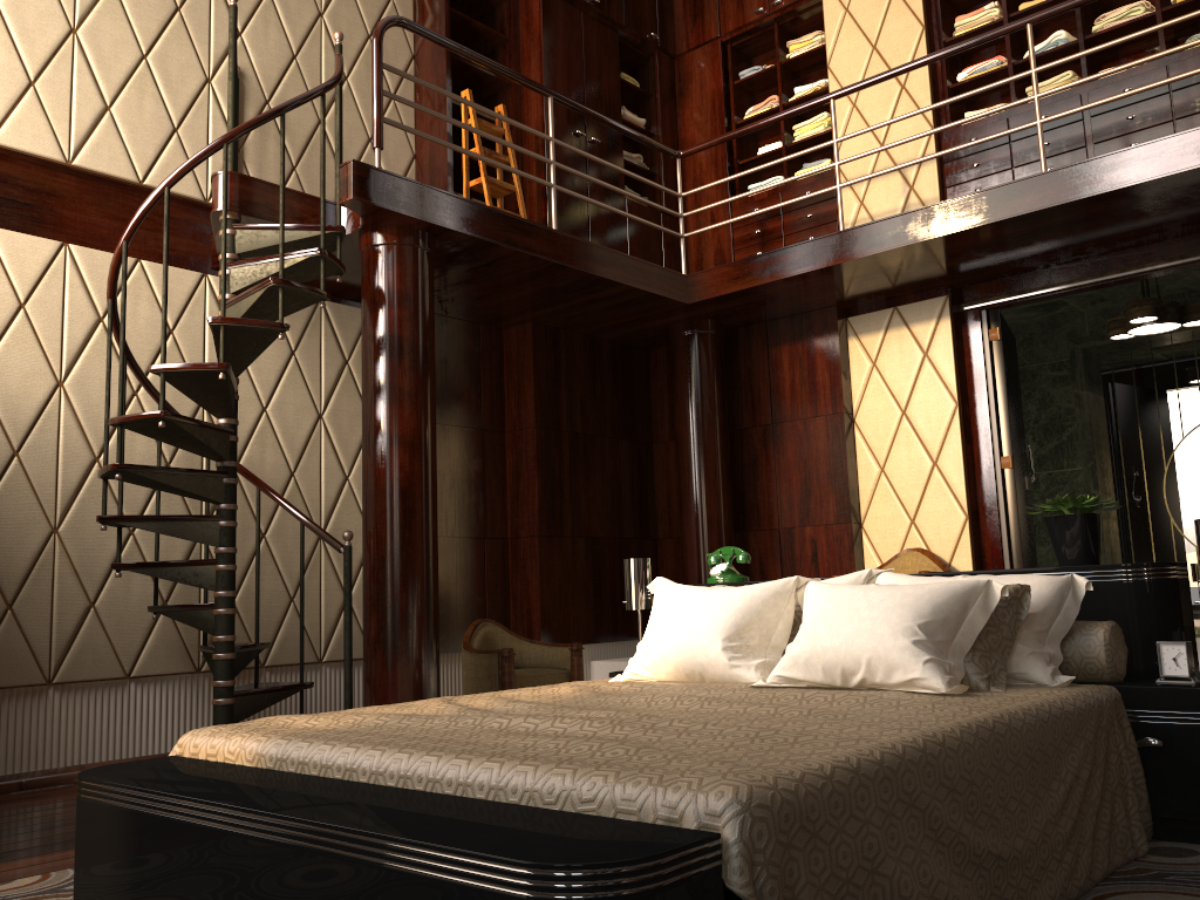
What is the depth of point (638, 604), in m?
3.63
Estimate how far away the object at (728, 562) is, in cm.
375.0
